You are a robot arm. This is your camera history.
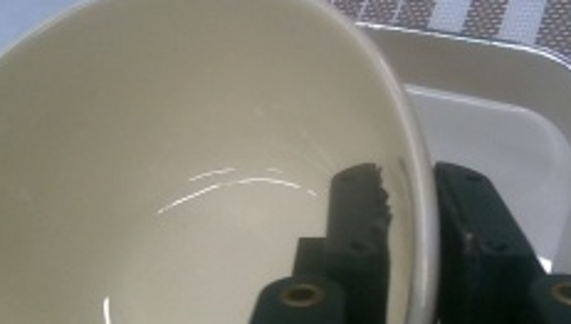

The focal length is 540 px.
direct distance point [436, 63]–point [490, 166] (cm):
3
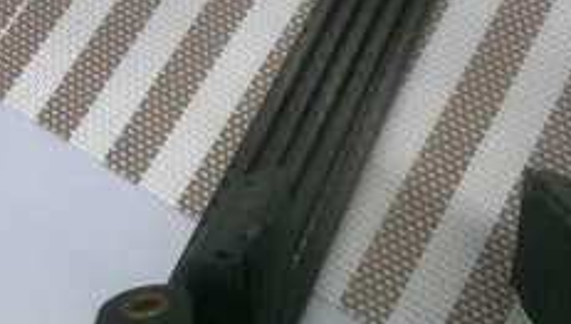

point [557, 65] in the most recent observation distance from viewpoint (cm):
12
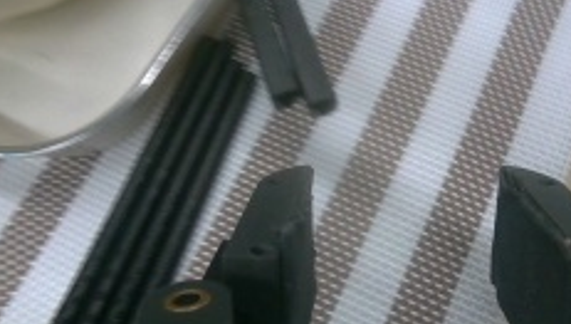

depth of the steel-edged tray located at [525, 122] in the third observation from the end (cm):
14
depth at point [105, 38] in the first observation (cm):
12
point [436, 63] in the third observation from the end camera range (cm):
15
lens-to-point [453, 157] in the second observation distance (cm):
12
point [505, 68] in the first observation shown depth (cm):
14
